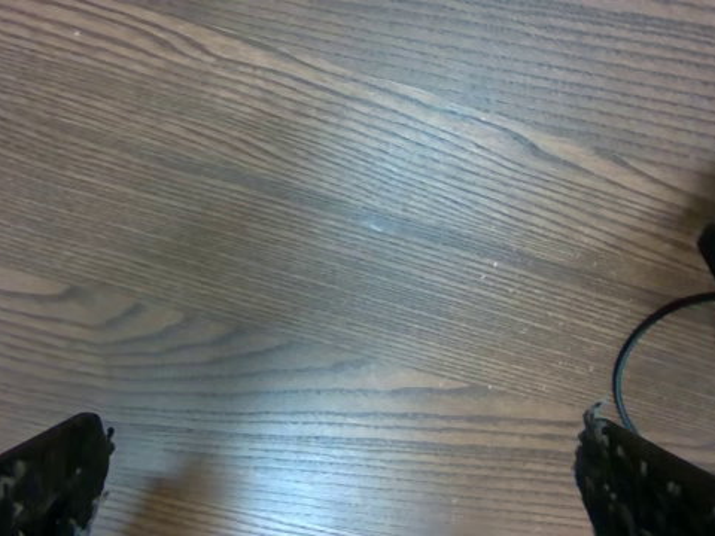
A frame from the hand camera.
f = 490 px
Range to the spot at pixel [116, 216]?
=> about 27.7 centimetres
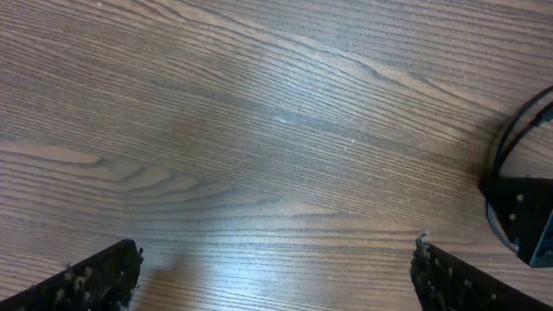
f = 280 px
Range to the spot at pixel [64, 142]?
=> about 27.0 centimetres
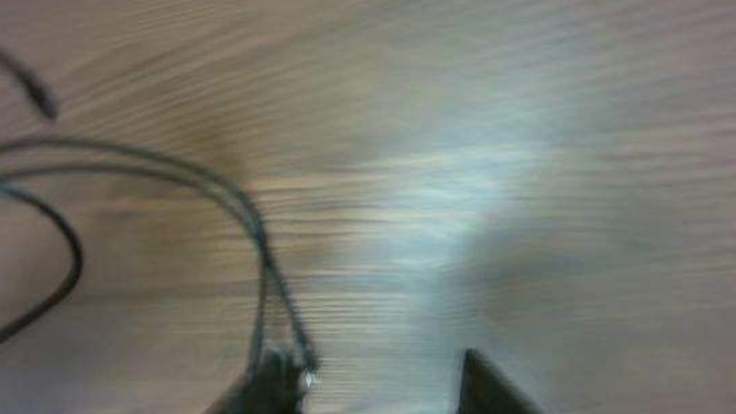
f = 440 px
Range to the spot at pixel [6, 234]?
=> about 38.0 centimetres
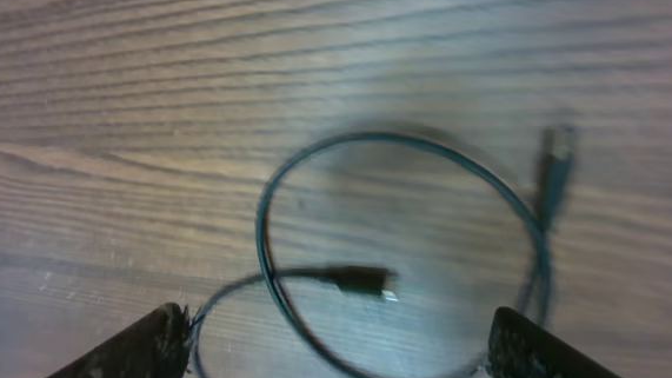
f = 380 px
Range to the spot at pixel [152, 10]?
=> about 19.5 centimetres
